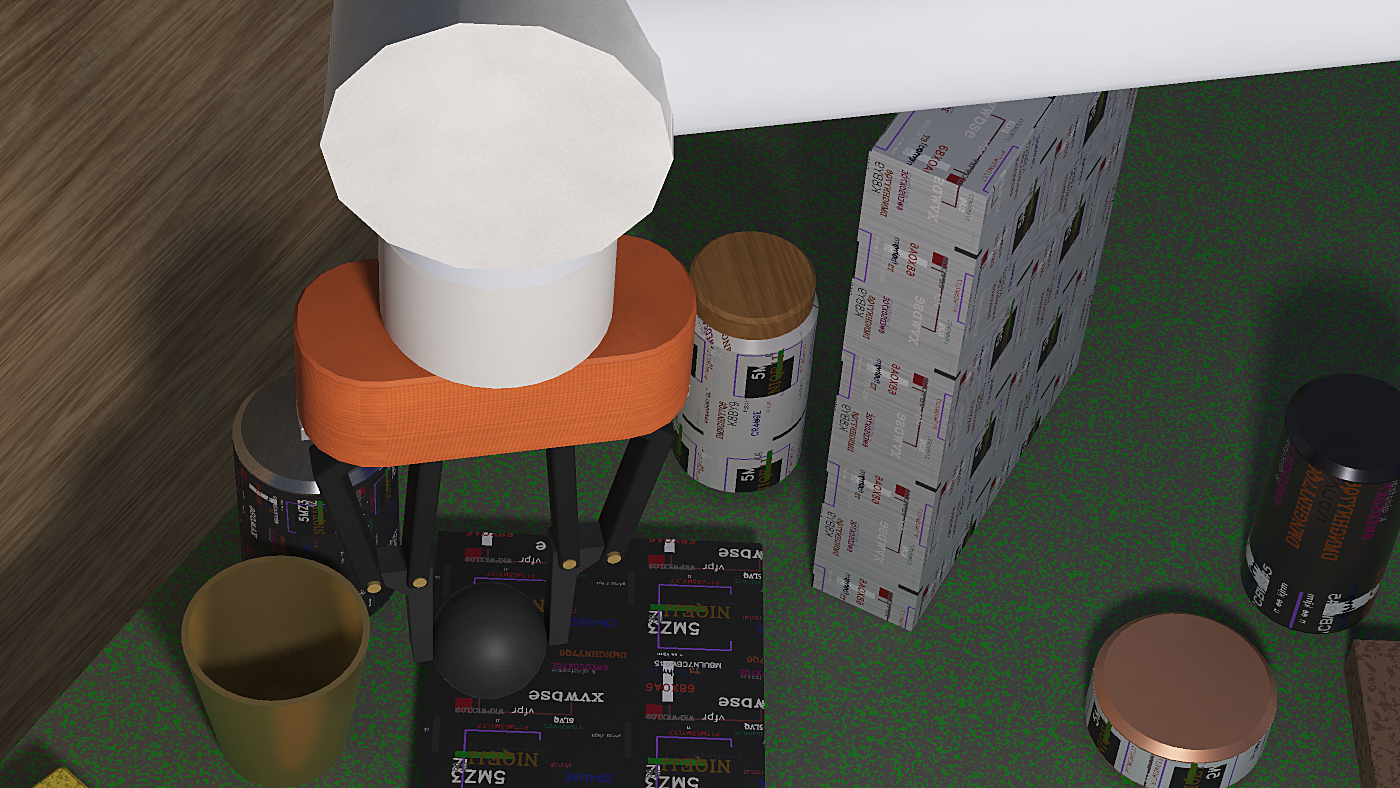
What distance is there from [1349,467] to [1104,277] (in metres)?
0.268

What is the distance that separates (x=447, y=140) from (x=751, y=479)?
74.0 cm

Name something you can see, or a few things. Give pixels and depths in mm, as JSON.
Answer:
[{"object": "jar", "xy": [748, 362], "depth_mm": 1519}, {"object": "can", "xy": [1180, 702], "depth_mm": 1487}]

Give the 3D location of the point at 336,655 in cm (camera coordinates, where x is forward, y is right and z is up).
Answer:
(147.7, -16.5, -11.9)

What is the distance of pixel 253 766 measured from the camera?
57.36 inches

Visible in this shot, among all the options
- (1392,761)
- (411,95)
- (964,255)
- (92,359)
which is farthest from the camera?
(92,359)

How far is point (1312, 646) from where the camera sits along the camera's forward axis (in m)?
1.557

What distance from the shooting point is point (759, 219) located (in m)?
1.722

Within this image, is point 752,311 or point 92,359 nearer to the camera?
point 752,311

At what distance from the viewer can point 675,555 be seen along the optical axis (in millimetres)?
1543

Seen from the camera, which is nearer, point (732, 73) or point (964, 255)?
point (732, 73)

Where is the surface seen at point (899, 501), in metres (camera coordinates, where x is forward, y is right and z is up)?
(1.486, 0.091, -0.049)

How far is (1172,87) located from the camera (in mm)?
1806

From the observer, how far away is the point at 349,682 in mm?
1423

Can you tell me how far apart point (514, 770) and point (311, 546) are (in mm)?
137

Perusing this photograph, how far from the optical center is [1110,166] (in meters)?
1.534

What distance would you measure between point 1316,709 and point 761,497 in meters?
0.285

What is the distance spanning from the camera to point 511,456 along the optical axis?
5.269ft
